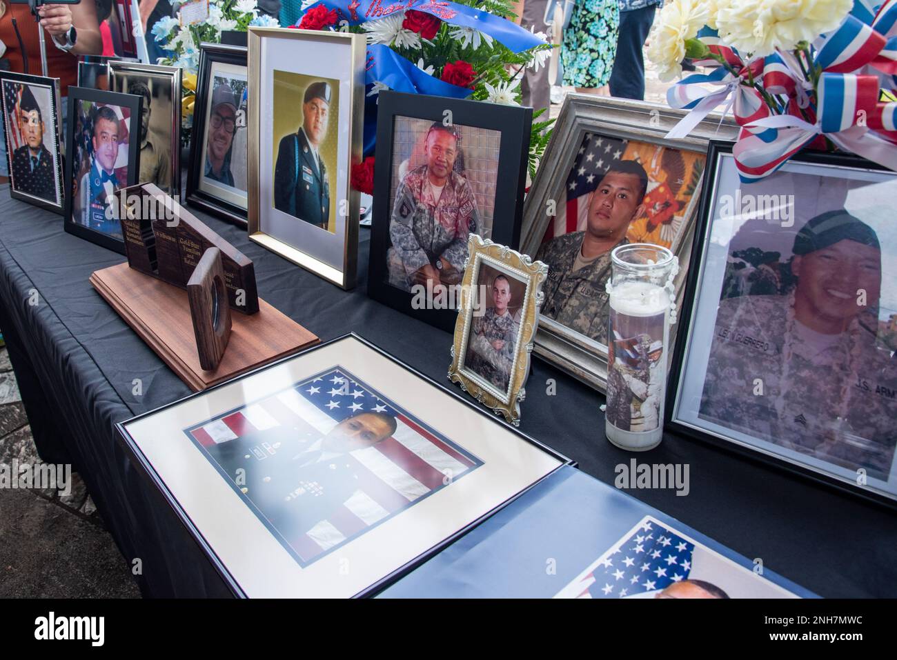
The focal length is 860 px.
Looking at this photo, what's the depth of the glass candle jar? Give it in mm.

That's 801 millimeters.

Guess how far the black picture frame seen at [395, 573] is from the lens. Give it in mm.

It's about 708 millimeters away.

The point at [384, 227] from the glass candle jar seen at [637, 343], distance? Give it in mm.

427 millimeters

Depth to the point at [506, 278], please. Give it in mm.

It's roughly 888 millimeters from the lens.

